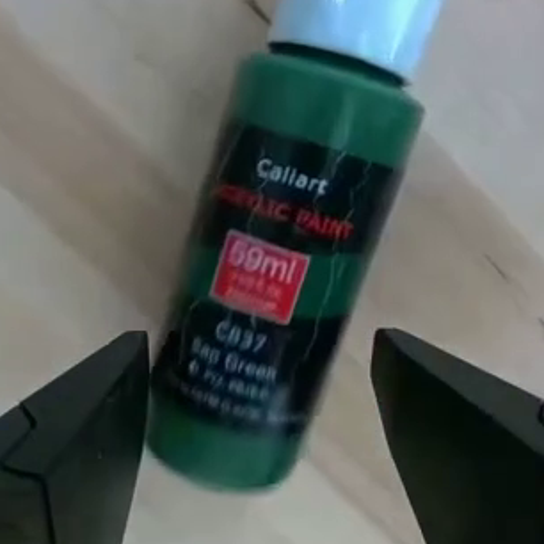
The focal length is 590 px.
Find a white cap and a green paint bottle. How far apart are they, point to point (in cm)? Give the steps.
White cap: at (358, 8), depth ≈ 8.9 cm
Green paint bottle: at (322, 121), depth ≈ 8.9 cm
Difference in the image plane ≈ 1.8 cm
Depth difference = 8.9 - 8.9 = 0.0 cm
Straight-line distance = sqrt(difference in the image plane^2 + depth difference^2) = sqrt(1.8^2 + 0.0^2) = 1.8 cm
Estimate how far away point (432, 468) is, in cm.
9.1
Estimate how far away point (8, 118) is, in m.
0.125
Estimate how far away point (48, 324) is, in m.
0.135
